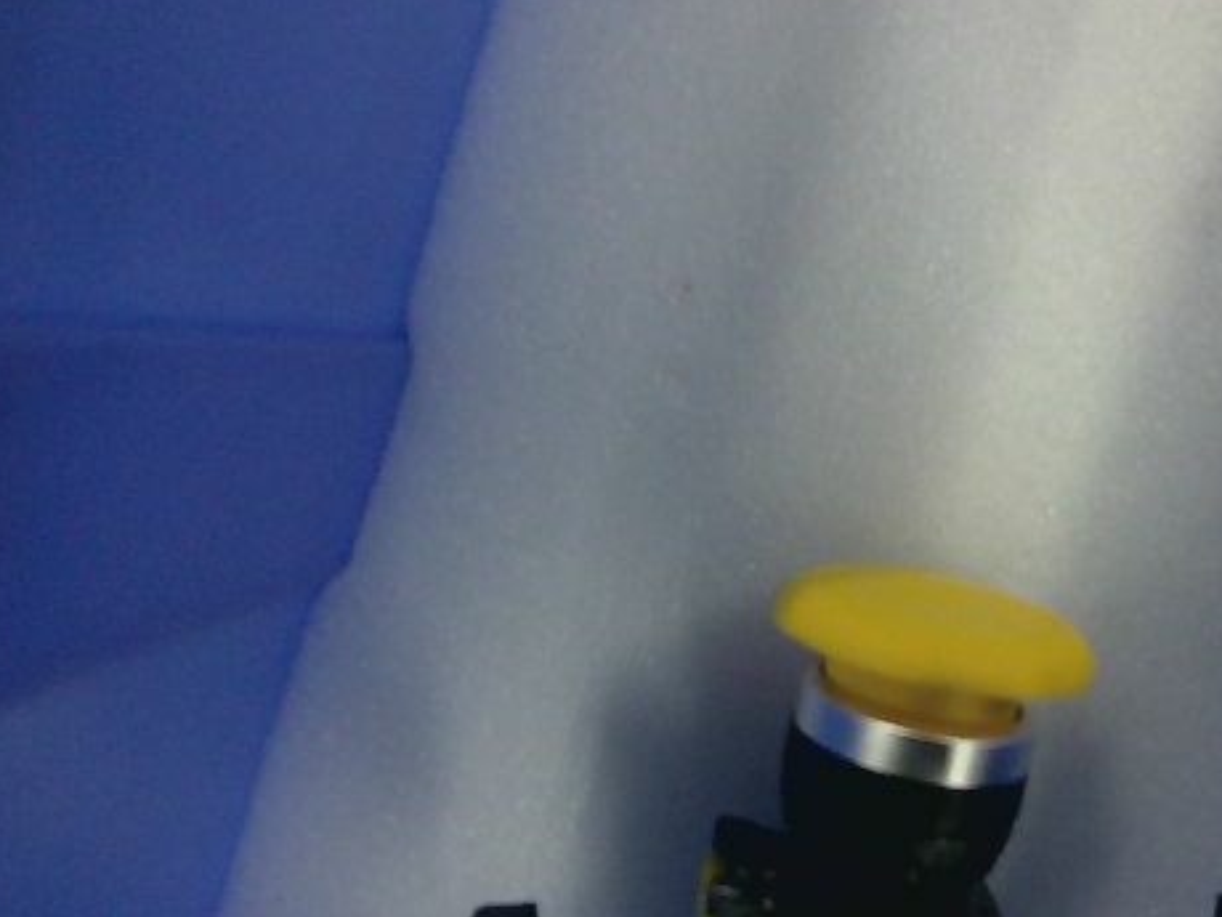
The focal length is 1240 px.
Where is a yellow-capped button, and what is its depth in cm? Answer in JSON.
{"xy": [939, 655], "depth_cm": 14.4}
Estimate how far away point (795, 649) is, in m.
0.171
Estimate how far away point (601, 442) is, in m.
0.168
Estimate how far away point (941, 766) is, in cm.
14.1
